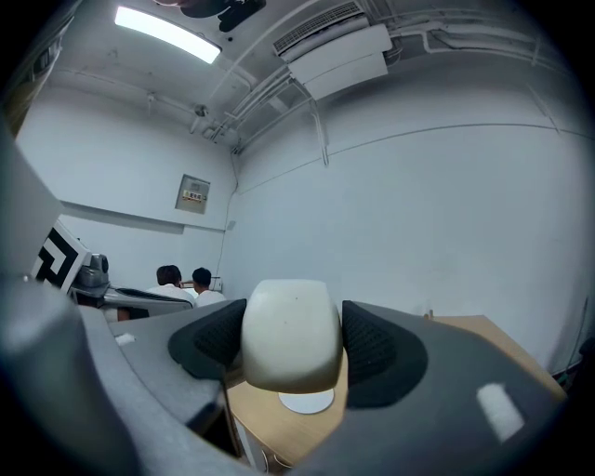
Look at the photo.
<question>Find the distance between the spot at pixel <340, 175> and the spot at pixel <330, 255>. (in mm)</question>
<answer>681 mm</answer>
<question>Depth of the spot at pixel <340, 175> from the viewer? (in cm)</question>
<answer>112.6 cm</answer>
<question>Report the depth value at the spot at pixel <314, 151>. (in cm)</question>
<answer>132.9 cm</answer>
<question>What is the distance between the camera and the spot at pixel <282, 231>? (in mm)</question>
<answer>1464 mm</answer>
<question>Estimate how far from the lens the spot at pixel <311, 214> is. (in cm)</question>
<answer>126.3 cm</answer>
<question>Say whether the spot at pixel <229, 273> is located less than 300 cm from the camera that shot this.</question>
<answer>yes</answer>
